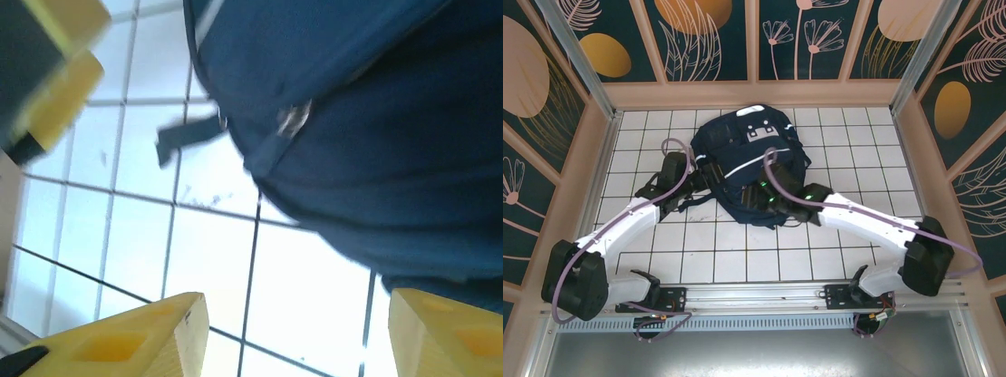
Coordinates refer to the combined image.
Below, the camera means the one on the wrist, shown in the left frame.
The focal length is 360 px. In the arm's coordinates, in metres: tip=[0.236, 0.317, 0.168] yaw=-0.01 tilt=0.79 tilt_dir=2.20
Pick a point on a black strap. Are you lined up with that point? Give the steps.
Black strap: pixel (186, 137)
Where the gripper would land, going straight down: (424, 260)
Offset right in the image ≈ -0.209 m
Offset up in the image ≈ 0.109 m
Image right, in the arm's axes = (cos(yaw), sin(yaw)) = (cos(-0.01), sin(-0.01)) = (1.000, -0.010)
Image up, in the arm's axes = (-sin(yaw), cos(yaw)) = (0.010, 1.000)
Move = offset right × image right + offset up × image up = -0.209 × (1.000, -0.010) + 0.109 × (0.010, 1.000) = (-0.208, 0.111) m
New position = tip + move = (0.236, 0.317) + (-0.208, 0.111) = (0.028, 0.428) m
Distance to move = √((-0.208)² + 0.111²) = 0.236 m
Lined up (within 0.02 m)? 0.236 ≥ 0.02, so no
